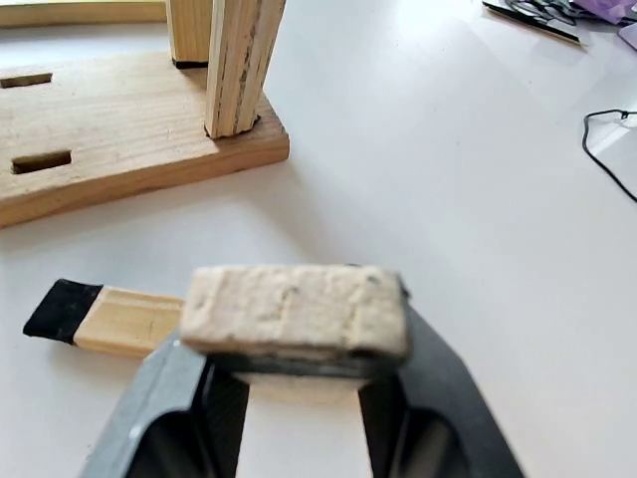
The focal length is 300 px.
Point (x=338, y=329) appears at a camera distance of 6 centimeters.
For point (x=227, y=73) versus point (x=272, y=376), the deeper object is point (x=227, y=73).
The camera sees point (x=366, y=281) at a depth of 6 centimeters.
